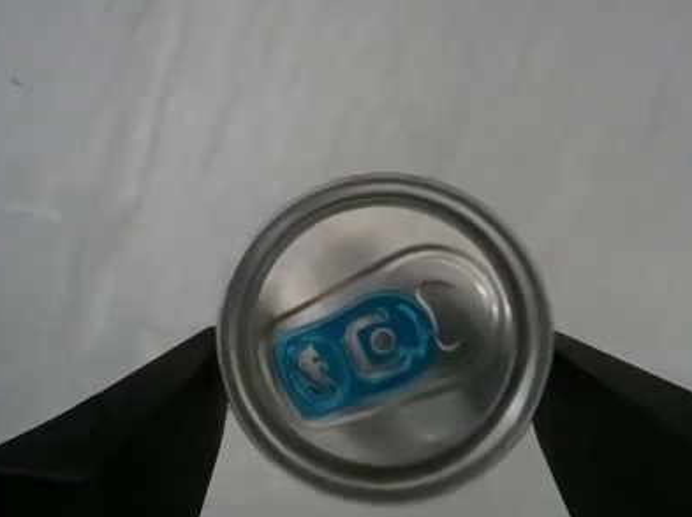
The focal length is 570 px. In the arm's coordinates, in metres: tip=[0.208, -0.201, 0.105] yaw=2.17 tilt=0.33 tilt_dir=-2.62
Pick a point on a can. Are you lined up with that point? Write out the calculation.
Can: pixel (381, 333)
Where the gripper would land: (372, 349)
Offset right in the picture ≈ 0.000 m
Offset up in the picture ≈ 0.006 m
Picture right, in the arm's axes = (cos(yaw), sin(yaw)) = (cos(2.17), sin(2.17)) = (-0.564, 0.826)
Picture up, in the arm's axes = (-sin(yaw), cos(yaw)) = (-0.826, -0.564)
Move = offset right × picture right + offset up × picture up = 0.000 × (-0.564, 0.826) + 0.006 × (-0.826, -0.564) = (-0.005, -0.003) m
Goal = tip + move = (0.208, -0.201) + (-0.005, -0.003) = (0.203, -0.204) m
Length of the move = √((-0.005)² + (-0.003)²) = 0.006 m
Lined up (within 0.02 m)? 0.006 < 0.02, so yes
